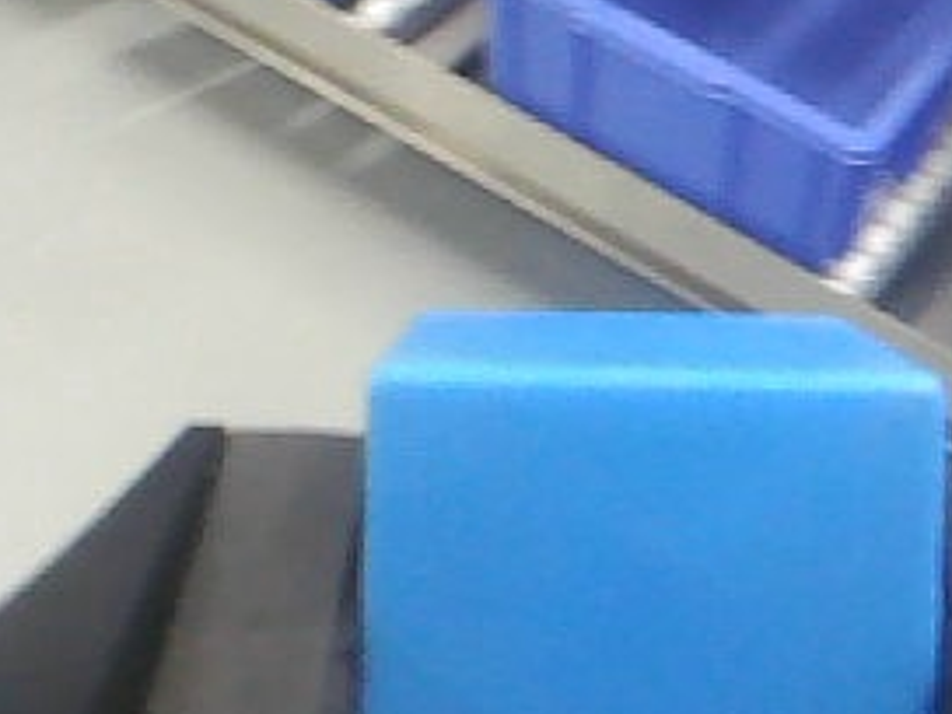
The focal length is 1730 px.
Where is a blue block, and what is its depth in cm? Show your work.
Location: (656, 544)
Opposite edges: (365, 631), (939, 631)
Size in pixels = 939 - 365 = 574 px
Real size ≈ 3.6 cm
Depth = focal length * real size / size in pixels = 1730 * 3.6 / 574 = 10.9 cm
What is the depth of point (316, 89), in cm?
147.3
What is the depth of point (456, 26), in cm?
143.8
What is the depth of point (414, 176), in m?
1.541
